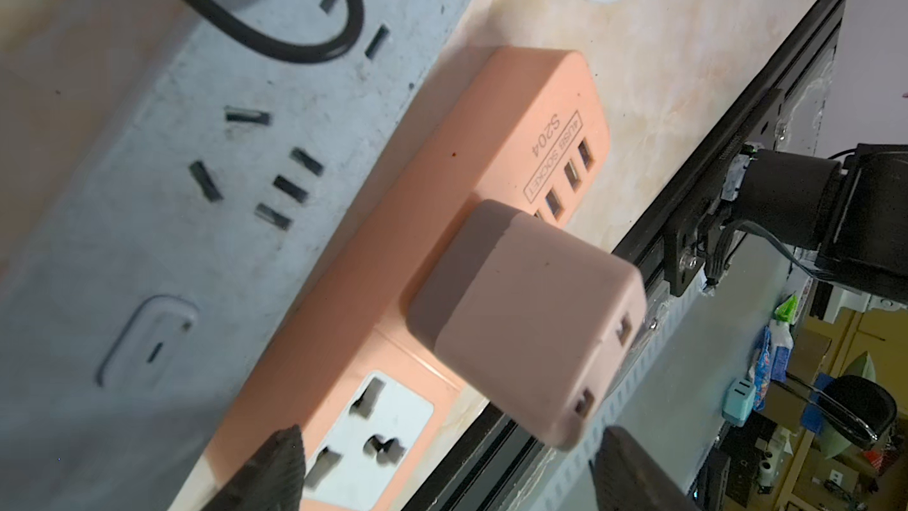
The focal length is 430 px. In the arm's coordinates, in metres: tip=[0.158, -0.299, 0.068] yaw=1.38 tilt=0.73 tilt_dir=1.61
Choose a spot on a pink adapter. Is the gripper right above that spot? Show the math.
Pink adapter: pixel (530, 323)
Going straight down, the gripper lands at: (375, 388)
Error right in the picture ≈ 0.020 m
Error up in the picture ≈ 0.026 m
Picture right, in the arm's axes = (cos(yaw), sin(yaw)) = (cos(1.38), sin(1.38)) = (0.190, 0.982)
Picture up, in the arm's axes = (-sin(yaw), cos(yaw)) = (-0.982, 0.190)
Move = error right × picture right + error up × picture up = 0.020 × (0.190, 0.982) + 0.026 × (-0.982, 0.190) = (-0.022, 0.025) m
Target = tip + move = (0.158, -0.299) + (-0.022, 0.025) = (0.136, -0.274) m
Distance to move = √((-0.022)² + 0.025²) = 0.033 m
Lined up (within 0.02 m)? 0.033 ≥ 0.02, so no
